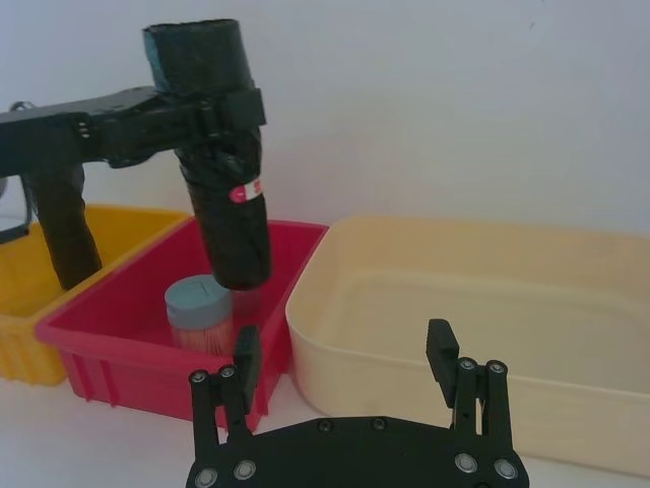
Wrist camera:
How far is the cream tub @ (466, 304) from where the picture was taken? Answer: 43.3 cm
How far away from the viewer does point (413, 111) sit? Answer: 44.2 cm
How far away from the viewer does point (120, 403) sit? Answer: 31.5 cm
